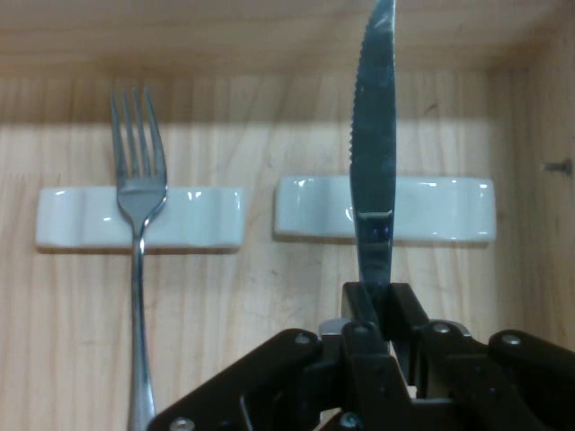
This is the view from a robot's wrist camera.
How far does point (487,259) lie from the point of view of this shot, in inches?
From the lens, point (487,259) is about 10.7 in away.
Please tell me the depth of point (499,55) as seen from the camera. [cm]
Point (499,55) lies at roughly 27.7 cm from the camera.
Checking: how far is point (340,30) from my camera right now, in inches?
Point (340,30) is at a depth of 10.2 in.
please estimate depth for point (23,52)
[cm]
The range from the camera to point (23,52) is 28.3 cm.
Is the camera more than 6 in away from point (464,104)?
yes
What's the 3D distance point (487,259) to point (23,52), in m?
The segment joining point (487,259) and point (23,52) has a length of 0.259 m.
